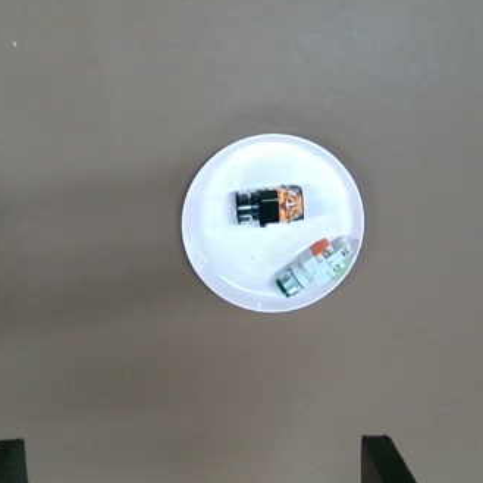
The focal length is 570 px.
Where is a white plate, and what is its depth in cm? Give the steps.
Position in the image: (238, 260)
Opposite edges: (182, 223), (363, 223)
Size in pixels = 363 - 182 = 181 px
Actual size ≈ 18.5 cm
Distance = focal length × actual size / size in pixels = 570 × 18.5 / 181 = 58.3 cm
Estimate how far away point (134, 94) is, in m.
0.57
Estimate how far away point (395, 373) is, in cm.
63.0
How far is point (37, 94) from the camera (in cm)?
56.9
